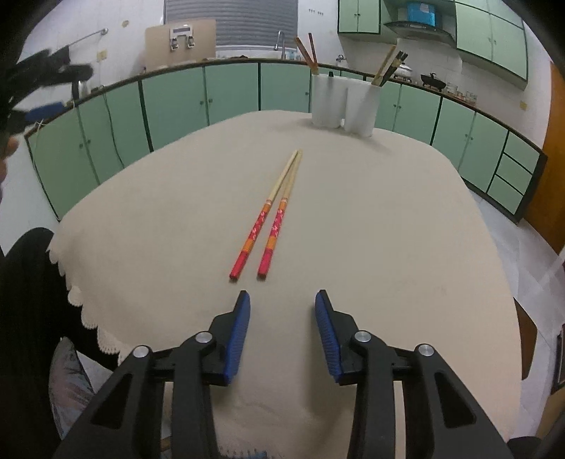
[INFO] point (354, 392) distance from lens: 8.7cm.
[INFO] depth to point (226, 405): 8.2cm.
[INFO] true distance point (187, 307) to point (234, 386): 5.8cm.
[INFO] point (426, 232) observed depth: 17.9cm.
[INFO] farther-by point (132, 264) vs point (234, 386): 5.5cm.
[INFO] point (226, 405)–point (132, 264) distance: 12.9cm.
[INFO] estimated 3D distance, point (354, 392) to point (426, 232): 16.3cm.
